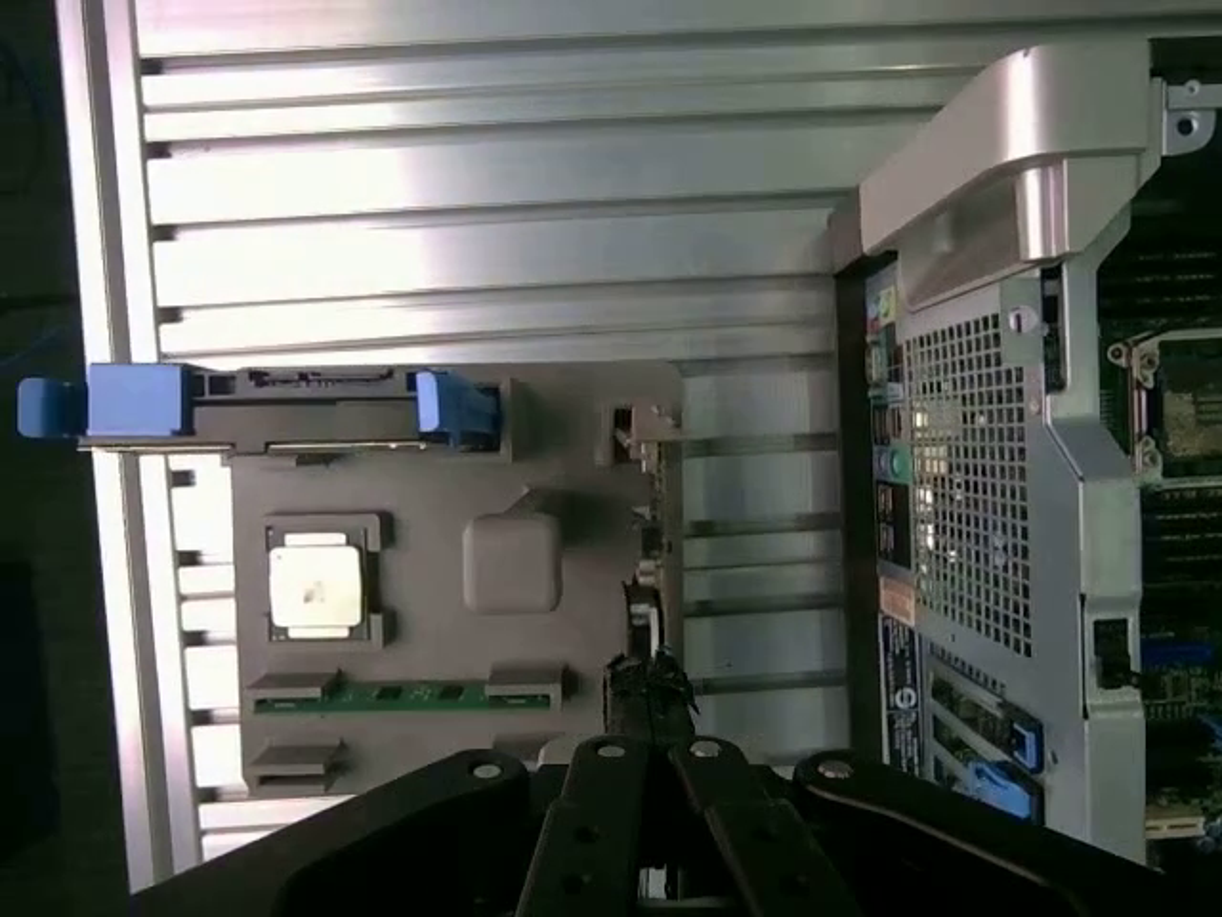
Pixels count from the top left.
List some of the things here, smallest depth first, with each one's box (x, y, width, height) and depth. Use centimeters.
1. black bracket with blue handles: [19, 363, 483, 92]; 20.7 cm
2. silver computer case: [829, 40, 383, 820]; 23.2 cm
3. CPU processor: [269, 543, 96, 97]; 34.8 cm

